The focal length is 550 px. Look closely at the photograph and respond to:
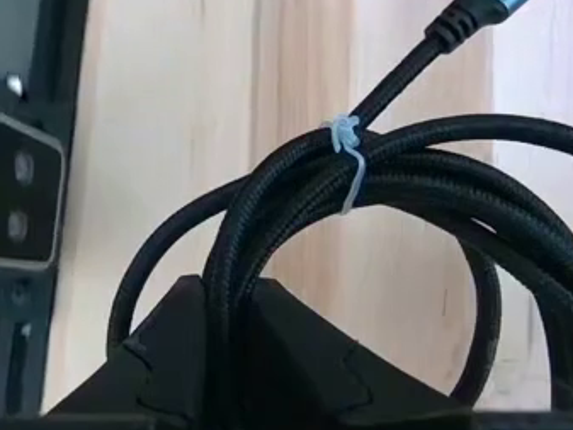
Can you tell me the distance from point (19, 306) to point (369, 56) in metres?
0.146

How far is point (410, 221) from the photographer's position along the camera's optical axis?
182 millimetres

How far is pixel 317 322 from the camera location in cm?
8.6

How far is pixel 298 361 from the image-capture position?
7.3cm

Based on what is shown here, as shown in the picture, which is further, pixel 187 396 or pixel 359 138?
pixel 359 138

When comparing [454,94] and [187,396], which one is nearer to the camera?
[187,396]

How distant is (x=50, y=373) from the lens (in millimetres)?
180

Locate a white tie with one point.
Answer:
(346,131)

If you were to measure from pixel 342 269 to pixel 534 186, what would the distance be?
0.201 feet

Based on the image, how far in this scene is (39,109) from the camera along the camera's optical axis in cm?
18.9

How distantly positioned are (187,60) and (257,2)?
31 millimetres

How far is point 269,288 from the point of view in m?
0.100

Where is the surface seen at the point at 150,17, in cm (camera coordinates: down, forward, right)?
(-7.2, 19.6, -4.9)

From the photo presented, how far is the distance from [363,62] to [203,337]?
135mm

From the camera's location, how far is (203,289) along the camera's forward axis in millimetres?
96

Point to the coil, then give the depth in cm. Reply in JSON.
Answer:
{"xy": [226, 308], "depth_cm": 9.3}

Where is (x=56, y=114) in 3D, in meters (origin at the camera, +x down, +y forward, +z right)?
(-0.037, 0.190, -0.083)

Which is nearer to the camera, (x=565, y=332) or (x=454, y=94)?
(x=565, y=332)

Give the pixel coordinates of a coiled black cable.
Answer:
(504,228)

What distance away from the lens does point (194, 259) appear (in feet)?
0.602
